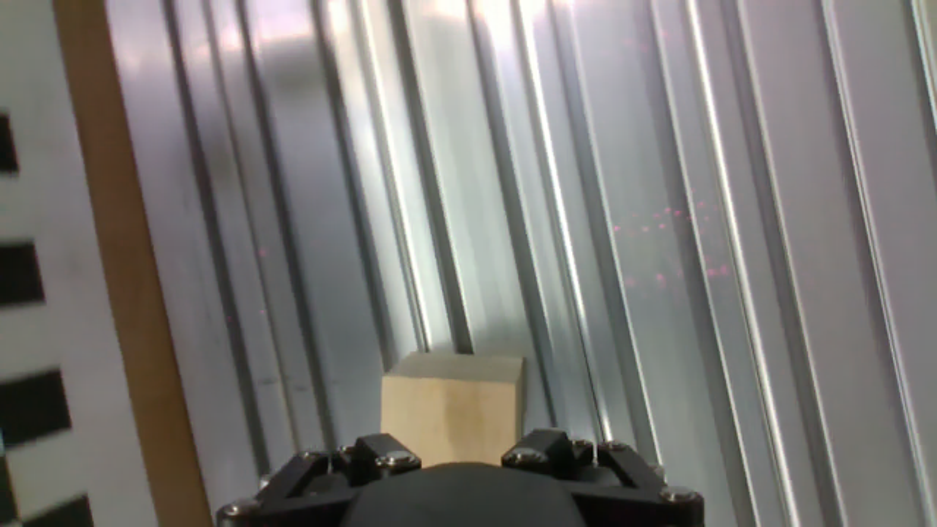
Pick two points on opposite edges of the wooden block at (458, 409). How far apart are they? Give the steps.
Actual span ≈ 6.0 cm
Endpoints: (382, 409), (521, 409)
Span in the image = 521 - 382 = 139 px
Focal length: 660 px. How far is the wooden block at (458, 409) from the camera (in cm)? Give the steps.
Depth = focal length · actual span / span in the image = 660 · 6.0 / 139 = 28.5 cm
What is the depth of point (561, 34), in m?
0.331
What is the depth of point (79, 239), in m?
0.326
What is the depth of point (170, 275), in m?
0.359
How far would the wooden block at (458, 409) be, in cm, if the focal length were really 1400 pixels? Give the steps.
Depth = focal length · actual span / span in the image = 1400 · 6.0 / 139 = 60.4 cm
